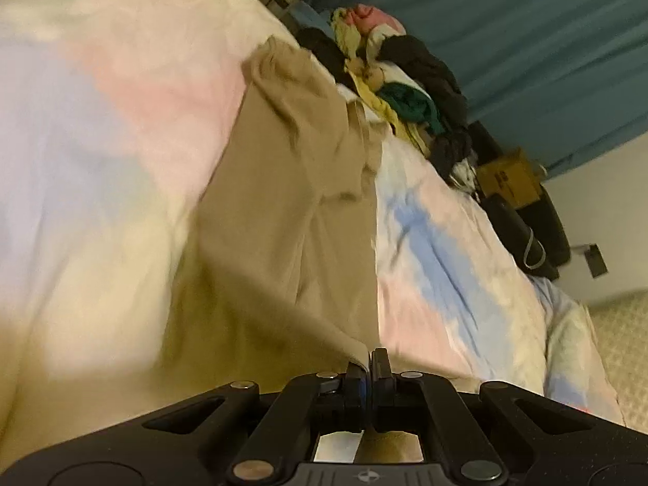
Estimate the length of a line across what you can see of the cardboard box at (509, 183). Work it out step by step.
Real size ≈ 27.2 cm
Opposite edges: (497, 158), (520, 207)
Apparent size = sqrt((520 - 497)^2 + (207 - 158)^2) = 54 px
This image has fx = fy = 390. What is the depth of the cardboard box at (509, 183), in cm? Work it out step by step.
Depth = focal length * real size / apparent size = 390 * 27.2 / 54 = 196.4 cm
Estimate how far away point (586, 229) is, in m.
1.881
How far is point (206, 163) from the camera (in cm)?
35.0
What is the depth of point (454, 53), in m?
1.539
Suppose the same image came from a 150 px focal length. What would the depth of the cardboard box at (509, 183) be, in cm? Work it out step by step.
Depth = focal length * real size / apparent size = 150 * 27.2 / 54 = 75.6 cm
